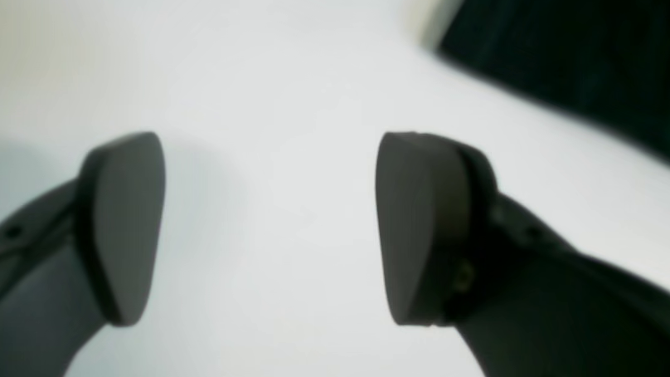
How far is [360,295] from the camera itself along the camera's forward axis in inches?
6.57

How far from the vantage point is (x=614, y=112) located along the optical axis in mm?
189

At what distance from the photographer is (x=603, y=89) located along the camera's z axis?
190mm

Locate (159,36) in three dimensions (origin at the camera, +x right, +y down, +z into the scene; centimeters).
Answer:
(-7.3, -6.3, 18.0)

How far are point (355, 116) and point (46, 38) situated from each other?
13.3cm

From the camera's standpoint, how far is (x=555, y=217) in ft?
0.587

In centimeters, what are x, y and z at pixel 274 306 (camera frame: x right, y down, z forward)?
(-2.2, 4.3, 16.3)

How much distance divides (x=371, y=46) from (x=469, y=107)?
0.046 metres

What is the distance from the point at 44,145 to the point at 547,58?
0.668 feet

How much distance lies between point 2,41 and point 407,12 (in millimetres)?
170

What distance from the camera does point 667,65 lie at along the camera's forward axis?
0.195 metres

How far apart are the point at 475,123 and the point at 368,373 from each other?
0.103 m

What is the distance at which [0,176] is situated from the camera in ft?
0.534

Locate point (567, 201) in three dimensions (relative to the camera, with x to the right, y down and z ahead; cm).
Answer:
(8.6, 0.5, 18.1)

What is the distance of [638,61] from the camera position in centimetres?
19.4

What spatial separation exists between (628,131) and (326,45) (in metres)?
0.122

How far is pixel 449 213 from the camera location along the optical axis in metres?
0.082

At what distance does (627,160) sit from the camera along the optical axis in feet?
0.611
